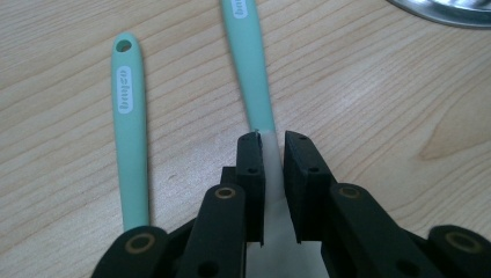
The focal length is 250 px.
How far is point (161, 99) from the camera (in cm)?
12.3
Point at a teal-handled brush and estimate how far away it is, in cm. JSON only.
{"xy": [126, 61], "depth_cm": 12.1}
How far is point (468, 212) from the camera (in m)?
0.107
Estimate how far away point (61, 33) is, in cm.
13.5
